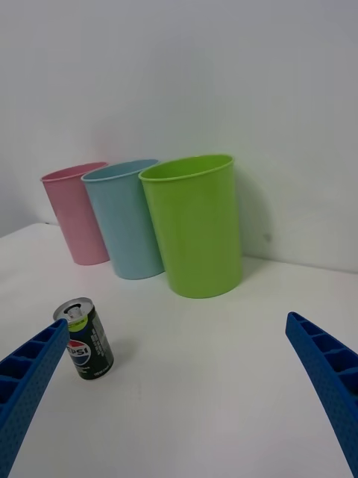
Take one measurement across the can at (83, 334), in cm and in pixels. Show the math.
True size ≈ 11.2 cm
Endpoints: (69, 301), (101, 375)
Apparent size = √((101 - 69)² + (375 - 301)²) = 81 px
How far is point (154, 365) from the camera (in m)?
0.404
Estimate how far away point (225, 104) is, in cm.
51.1
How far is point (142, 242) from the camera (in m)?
0.590
